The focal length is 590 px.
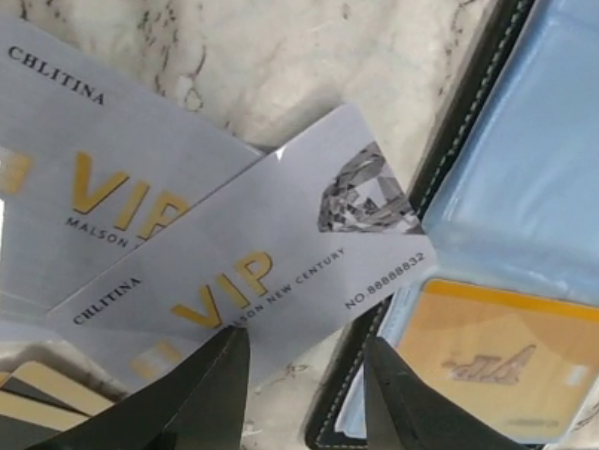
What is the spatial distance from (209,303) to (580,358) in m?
0.130

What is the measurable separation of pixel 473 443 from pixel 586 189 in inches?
4.36

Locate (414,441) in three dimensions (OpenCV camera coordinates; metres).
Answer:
(0.016, 0.029, 0.076)

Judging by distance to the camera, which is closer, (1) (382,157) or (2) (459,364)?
(1) (382,157)

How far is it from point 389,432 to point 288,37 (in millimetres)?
85

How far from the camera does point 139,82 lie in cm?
12.3

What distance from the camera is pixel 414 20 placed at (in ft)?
0.445

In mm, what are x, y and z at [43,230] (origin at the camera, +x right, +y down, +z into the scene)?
(-54, 1, 125)

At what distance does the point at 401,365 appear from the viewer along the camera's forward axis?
115 millimetres

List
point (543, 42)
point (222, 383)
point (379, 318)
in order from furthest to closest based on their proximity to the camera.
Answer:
point (379, 318)
point (543, 42)
point (222, 383)

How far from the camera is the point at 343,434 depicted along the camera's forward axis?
7.03 inches

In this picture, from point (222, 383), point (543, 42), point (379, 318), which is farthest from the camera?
point (379, 318)

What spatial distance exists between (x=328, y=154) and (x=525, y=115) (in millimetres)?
52

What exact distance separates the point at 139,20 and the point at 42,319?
0.230 ft

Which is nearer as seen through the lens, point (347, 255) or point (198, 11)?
point (198, 11)

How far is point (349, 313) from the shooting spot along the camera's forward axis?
15.8 centimetres

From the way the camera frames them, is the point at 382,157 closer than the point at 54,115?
No

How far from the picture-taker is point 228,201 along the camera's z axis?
0.445 feet

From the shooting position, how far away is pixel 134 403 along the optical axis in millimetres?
95

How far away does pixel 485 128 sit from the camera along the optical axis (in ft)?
0.475

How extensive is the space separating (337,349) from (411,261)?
0.037 meters

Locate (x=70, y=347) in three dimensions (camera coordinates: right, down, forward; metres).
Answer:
(-0.056, 0.030, 0.143)

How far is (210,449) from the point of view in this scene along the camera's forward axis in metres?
0.103
